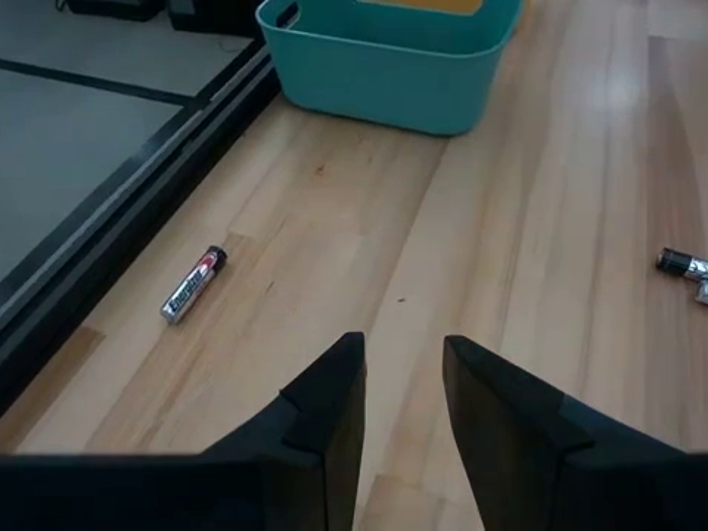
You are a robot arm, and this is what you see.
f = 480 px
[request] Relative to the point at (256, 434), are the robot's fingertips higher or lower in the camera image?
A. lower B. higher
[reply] B.
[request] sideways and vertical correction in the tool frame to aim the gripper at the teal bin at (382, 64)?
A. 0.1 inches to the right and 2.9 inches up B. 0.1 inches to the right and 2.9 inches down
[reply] A.
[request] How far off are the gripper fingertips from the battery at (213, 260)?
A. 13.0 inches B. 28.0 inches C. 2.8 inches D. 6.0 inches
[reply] D.
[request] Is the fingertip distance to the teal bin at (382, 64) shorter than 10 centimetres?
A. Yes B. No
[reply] B.
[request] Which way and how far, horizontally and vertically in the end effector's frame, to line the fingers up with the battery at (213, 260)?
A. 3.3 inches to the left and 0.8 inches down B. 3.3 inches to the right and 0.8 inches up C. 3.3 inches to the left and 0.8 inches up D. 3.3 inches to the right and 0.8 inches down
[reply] A.
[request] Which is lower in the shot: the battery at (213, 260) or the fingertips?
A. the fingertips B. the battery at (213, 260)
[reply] A.
